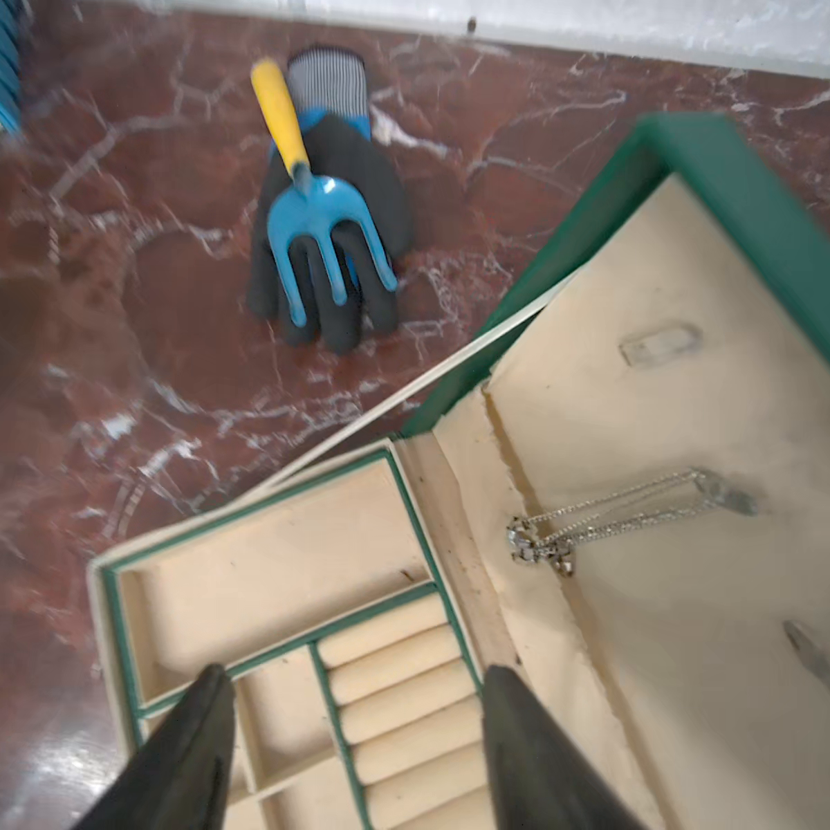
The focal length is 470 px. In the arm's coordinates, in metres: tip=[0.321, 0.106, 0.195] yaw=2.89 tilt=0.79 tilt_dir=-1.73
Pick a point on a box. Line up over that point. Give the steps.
Box: at (779, 667)
Going straight down, the gripper lands at: (383, 627)
Gap right in the image ~ 0.107 m
Gap up in the image ~ 0.001 m
Image right, in the arm's axes = (cos(yaw), sin(yaw)) = (cos(2.89), sin(2.89)) = (-0.969, 0.249)
Image up, in the arm's axes = (-sin(yaw), cos(yaw)) = (-0.249, -0.969)
Move = gap right * image right + gap up * image up = 0.107 * (-0.969, 0.249) + 0.001 * (-0.249, -0.969) = (-0.104, 0.026) m
Target = tip + move = (0.321, 0.106) + (-0.104, 0.026) = (0.217, 0.132) m
Length of the move = sqrt((-0.104)**2 + 0.026**2) = 0.107 m
Lined up before moving (within 0.02 m)? 0.107 >= 0.02, so no
